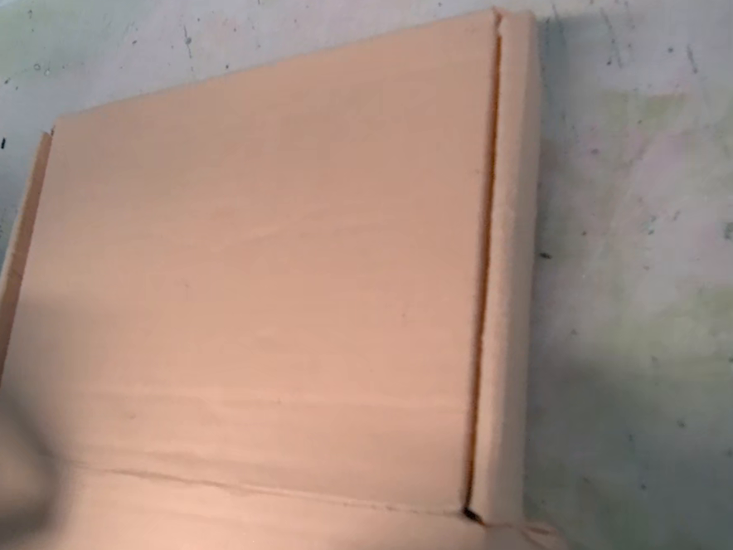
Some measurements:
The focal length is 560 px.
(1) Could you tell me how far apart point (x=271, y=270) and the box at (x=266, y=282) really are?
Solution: Around 0.3 centimetres.
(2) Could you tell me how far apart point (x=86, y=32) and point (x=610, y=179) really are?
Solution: Around 23.7 centimetres.
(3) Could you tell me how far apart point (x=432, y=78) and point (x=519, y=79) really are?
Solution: Around 1.9 centimetres.
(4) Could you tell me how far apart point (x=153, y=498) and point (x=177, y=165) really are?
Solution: Around 8.4 centimetres.
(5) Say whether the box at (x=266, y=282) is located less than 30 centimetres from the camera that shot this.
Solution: Yes.
